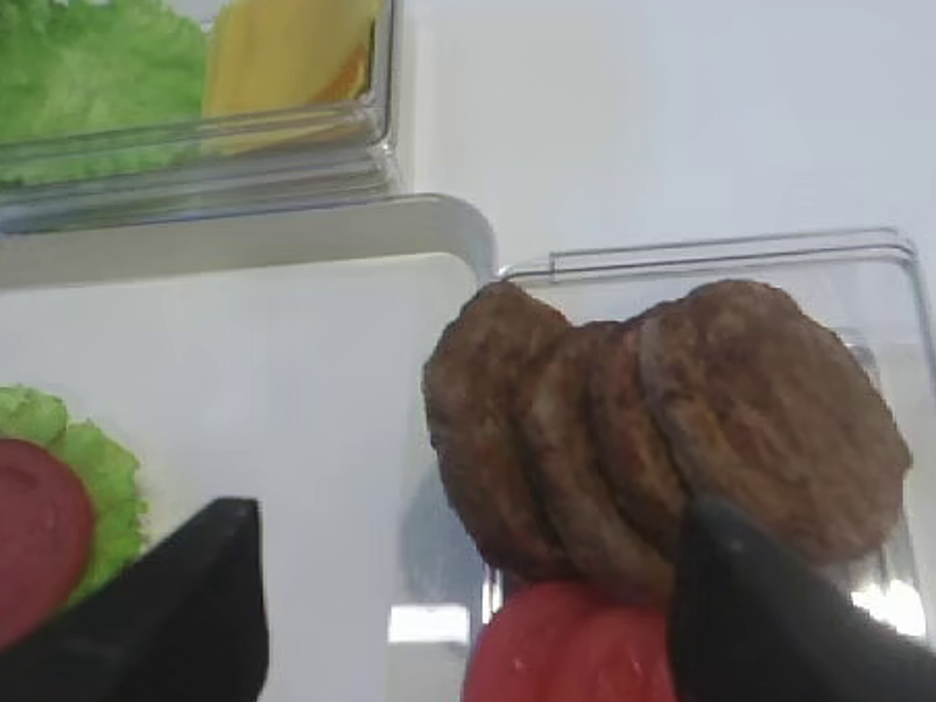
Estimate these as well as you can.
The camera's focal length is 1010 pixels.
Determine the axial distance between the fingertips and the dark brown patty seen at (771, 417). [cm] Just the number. 16.4
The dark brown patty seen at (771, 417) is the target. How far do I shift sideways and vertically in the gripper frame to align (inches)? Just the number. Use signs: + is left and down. [-3.5, 2.1]
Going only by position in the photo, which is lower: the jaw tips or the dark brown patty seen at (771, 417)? the jaw tips
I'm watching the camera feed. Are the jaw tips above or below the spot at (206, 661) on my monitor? above
